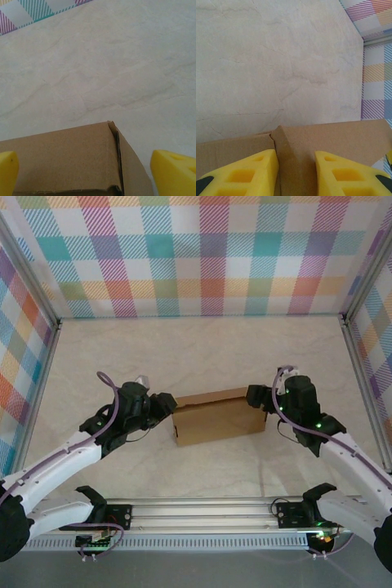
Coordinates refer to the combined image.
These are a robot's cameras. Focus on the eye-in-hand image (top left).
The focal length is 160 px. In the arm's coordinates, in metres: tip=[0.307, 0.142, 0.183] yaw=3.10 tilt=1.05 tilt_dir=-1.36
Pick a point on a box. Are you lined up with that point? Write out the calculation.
Box: at (58, 159)
Going straight down, the gripper lands at: (85, 159)
Offset right in the image ≈ -0.020 m
Offset up in the image ≈ 0.002 m
Image right, in the arm's axes = (cos(yaw), sin(yaw)) = (cos(3.10), sin(3.10)) = (-0.999, 0.042)
Image up, in the arm's axes = (-sin(yaw), cos(yaw)) = (-0.042, -0.999)
Move = offset right × image right + offset up × image up = -0.020 × (-0.999, 0.042) + 0.002 × (-0.042, -0.999) = (0.020, -0.003) m
Target = tip + move = (0.307, 0.142) + (0.020, -0.003) = (0.327, 0.139) m
Length of the move = √(0.020² + (-0.003)²) = 0.02022 m
Lined up (within 0.02 m)? 0.02022 ≥ 0.02, so no
